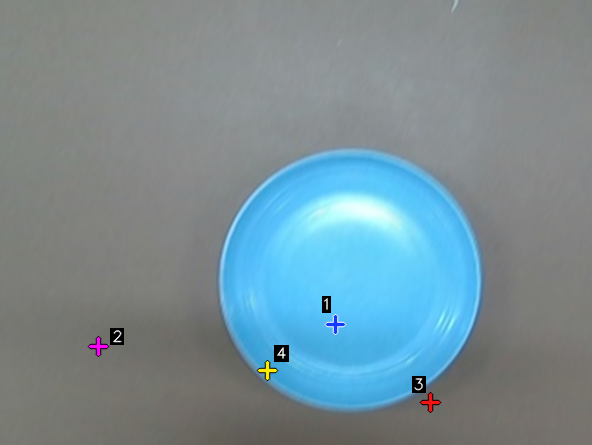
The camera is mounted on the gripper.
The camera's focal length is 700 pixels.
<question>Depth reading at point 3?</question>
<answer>0.550 meters</answer>
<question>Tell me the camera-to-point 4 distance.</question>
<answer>0.535 meters</answer>
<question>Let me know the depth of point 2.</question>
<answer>0.564 meters</answer>
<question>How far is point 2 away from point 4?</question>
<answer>0.139 meters</answer>
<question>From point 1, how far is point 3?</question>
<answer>0.101 meters</answer>
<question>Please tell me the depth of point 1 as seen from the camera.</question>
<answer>0.545 meters</answer>
